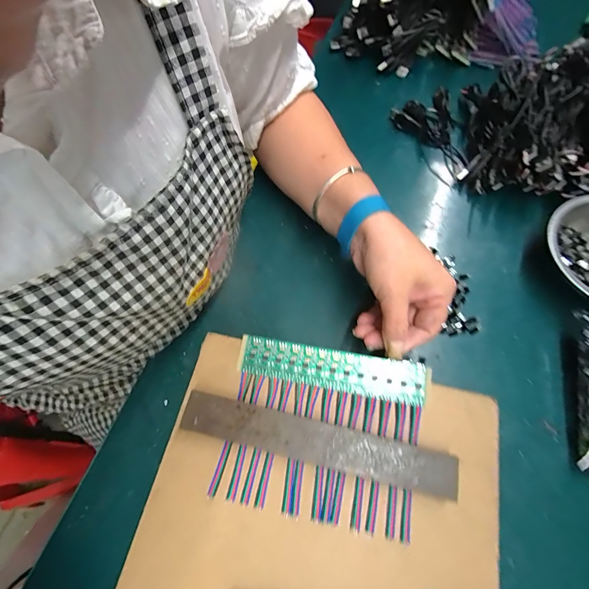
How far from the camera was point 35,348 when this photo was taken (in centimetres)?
20.0

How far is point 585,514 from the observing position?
0.26m

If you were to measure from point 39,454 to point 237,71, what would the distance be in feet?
2.63

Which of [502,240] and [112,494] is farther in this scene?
[502,240]

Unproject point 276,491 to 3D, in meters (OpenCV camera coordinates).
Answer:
(-0.014, 0.150, 0.242)

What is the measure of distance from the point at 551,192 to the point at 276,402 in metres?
0.39

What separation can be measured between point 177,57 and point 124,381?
1.042 ft

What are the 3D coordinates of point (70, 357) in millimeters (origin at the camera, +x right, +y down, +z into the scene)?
(-153, 43, 217)

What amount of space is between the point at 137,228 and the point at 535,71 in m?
0.48

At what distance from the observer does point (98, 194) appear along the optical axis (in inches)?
7.60

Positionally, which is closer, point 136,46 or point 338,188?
point 136,46

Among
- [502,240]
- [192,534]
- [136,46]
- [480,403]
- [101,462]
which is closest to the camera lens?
[136,46]

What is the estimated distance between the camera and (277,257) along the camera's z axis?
0.37 metres

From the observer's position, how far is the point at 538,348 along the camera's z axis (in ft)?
1.02

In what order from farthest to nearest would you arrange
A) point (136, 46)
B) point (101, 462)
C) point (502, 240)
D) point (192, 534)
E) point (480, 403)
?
point (502, 240) > point (101, 462) > point (480, 403) > point (192, 534) > point (136, 46)

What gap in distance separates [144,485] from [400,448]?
22.0 cm

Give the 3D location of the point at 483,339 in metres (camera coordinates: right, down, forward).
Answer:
(0.190, 0.045, 0.318)

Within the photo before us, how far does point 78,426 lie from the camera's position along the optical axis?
43.6 centimetres

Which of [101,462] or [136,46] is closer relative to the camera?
[136,46]

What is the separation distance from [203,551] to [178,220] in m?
0.24

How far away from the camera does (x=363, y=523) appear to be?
232 mm

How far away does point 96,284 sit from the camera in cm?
20.6

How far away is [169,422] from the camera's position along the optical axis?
30.1 centimetres
